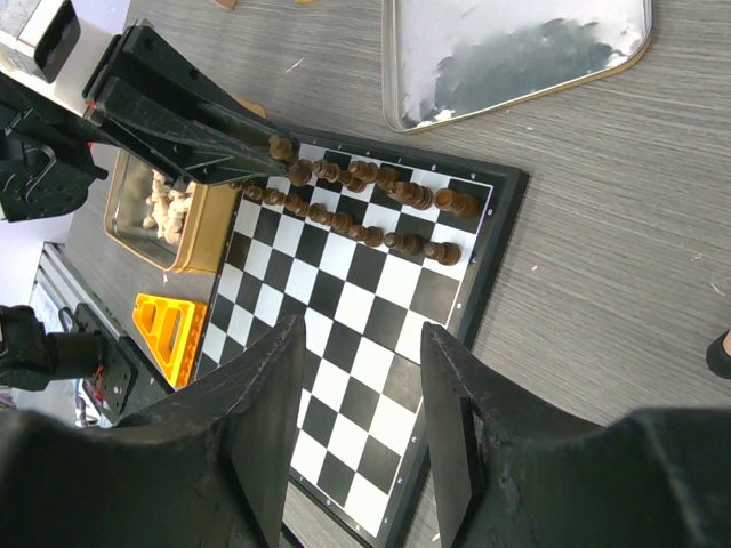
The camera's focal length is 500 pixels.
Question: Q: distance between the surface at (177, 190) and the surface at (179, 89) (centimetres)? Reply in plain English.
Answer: Taking depth into account, the surface at (177, 190) and the surface at (179, 89) are 21.1 cm apart.

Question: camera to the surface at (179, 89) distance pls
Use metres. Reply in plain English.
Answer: The surface at (179, 89) sits 0.331 m from the camera.

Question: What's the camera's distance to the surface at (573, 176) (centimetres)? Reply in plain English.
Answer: The z-distance from the camera to the surface at (573, 176) is 29.8 cm.

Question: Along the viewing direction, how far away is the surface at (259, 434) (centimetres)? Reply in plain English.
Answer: Looking through the camera, the surface at (259, 434) is about 9.1 cm away.

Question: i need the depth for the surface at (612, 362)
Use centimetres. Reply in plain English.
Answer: The camera is separated from the surface at (612, 362) by 27.5 cm.

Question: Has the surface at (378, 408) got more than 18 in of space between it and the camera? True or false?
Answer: false

